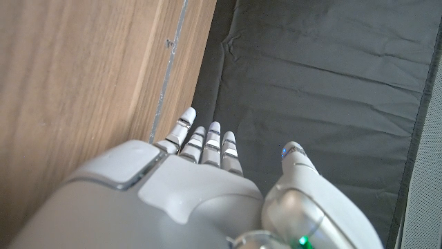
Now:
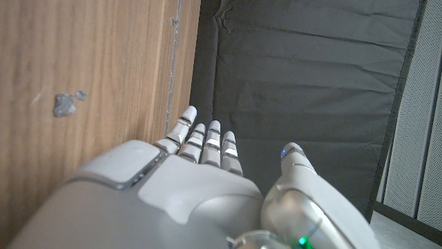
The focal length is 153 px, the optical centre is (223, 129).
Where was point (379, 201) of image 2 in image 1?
out of view
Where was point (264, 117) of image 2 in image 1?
[265, 148]
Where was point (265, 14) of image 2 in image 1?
[273, 44]
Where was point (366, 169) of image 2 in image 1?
[379, 220]
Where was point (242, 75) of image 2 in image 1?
[245, 102]
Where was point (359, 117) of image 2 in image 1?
[371, 159]
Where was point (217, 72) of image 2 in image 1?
[219, 97]
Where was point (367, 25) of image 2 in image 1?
[379, 65]
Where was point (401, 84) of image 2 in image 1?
[418, 129]
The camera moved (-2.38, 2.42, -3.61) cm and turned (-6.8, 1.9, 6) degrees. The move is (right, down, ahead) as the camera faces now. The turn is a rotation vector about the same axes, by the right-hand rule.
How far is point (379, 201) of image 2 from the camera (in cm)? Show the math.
Match in image 1: out of view, so can't triangulate
Depth ≈ 117.9 cm
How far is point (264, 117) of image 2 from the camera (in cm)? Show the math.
Match in image 1: (265, 148)
Lens distortion: small
Corrected for the turn = (265, 148) rotated by (6.8, -1.9, -6) degrees = (260, 126)
Disparity in y = 126 - 117 = 9 px, too small to triangulate
Depth ≈ 58.0 cm
